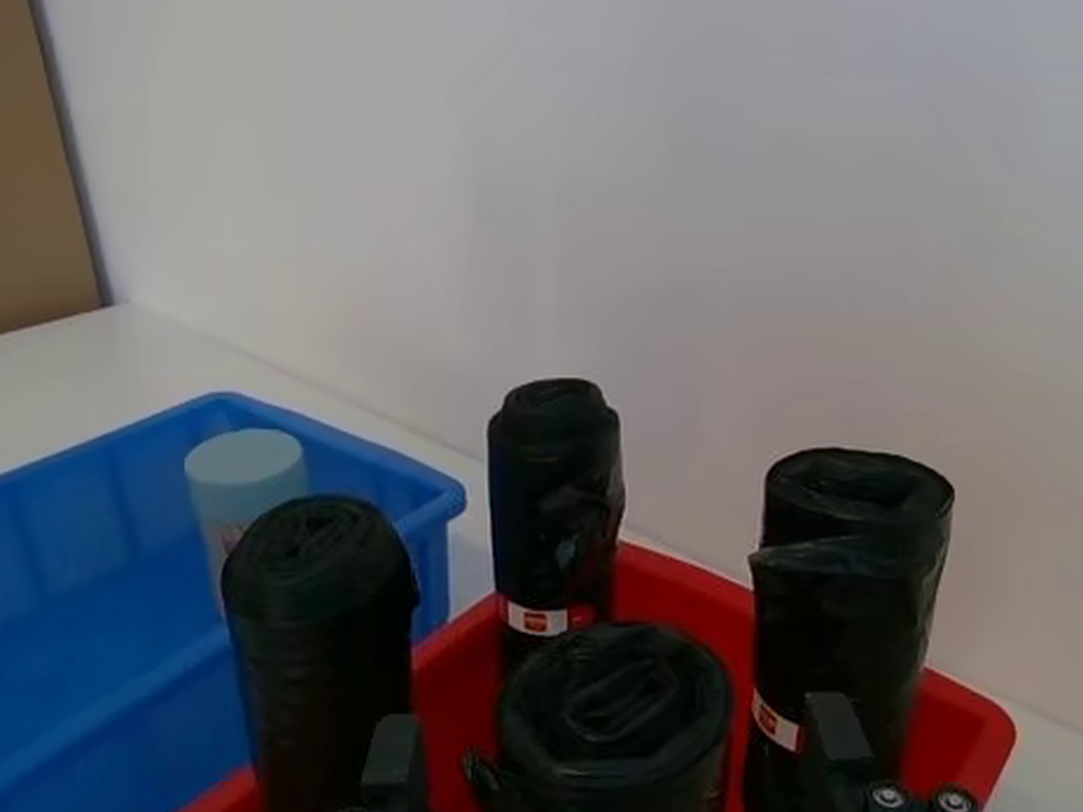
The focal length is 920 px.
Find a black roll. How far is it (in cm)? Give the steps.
Pixel: (603, 801)
Opposite edges: (475, 789), (726, 761)
Size in the image = sqrt((726 - 475)^2 + (789 - 761)^2) = 253 px
Physical size: about 4.5 cm
Distance = focal length * physical size / size in the image = 920 * 4.5 / 253 = 16.4 cm
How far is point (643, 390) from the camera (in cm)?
45.6
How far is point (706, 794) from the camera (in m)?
0.162
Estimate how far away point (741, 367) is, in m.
0.414
